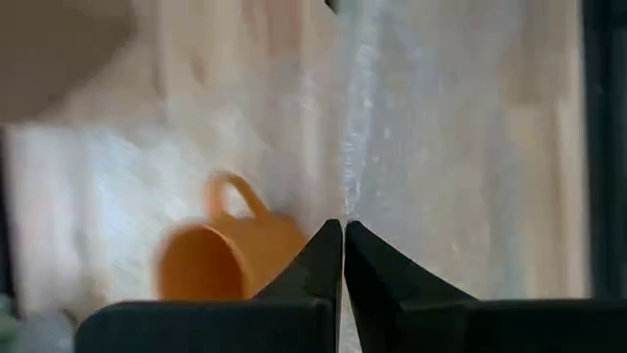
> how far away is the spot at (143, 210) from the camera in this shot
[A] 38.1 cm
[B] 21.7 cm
[A]
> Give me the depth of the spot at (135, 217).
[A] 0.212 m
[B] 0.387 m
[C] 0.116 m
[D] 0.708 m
[B]
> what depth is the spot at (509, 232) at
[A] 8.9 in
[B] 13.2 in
[A]
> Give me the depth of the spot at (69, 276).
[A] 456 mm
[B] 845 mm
[A]
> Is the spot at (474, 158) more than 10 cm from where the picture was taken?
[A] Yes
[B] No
[A]
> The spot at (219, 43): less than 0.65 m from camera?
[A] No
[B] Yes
[B]
